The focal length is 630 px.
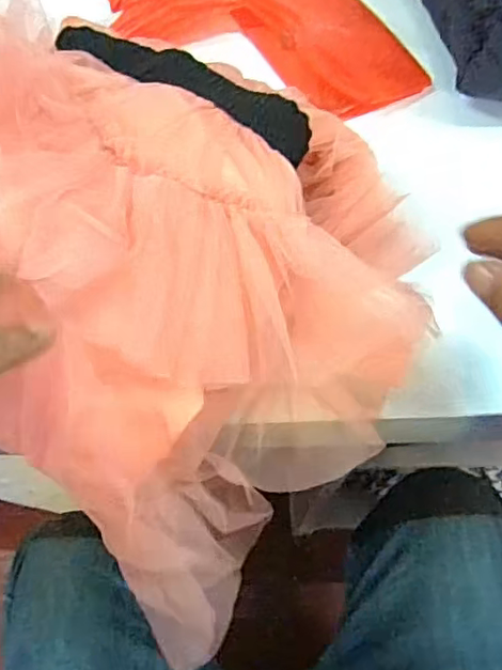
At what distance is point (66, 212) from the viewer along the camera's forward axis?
1.001ft

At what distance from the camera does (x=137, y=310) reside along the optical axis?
0.996ft

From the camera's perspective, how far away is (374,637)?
1.829ft

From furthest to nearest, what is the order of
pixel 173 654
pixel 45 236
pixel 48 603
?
1. pixel 48 603
2. pixel 173 654
3. pixel 45 236

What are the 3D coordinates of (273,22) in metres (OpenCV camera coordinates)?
(0.018, -0.255, 0.509)

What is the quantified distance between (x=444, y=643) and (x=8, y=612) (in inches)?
16.58

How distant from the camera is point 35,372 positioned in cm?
29.8

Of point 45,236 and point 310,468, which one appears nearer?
point 45,236

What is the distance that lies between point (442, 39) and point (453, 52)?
0.02m

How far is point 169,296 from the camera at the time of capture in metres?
0.31

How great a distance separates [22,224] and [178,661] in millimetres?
244

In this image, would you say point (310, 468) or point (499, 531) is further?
point (499, 531)

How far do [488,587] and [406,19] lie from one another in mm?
489

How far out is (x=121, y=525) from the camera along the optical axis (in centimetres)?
33.2

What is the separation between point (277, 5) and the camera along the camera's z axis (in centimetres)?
50.8

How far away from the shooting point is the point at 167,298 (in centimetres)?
30.6

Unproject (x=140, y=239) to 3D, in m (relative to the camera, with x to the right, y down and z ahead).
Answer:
(-0.054, -0.047, 0.307)

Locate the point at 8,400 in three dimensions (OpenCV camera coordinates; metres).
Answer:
(-0.119, 0.032, 0.305)

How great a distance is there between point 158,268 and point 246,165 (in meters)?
0.08

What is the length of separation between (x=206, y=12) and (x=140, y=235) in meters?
0.29

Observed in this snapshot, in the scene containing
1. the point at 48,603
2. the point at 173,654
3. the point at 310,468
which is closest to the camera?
the point at 173,654

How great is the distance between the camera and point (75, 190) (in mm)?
311
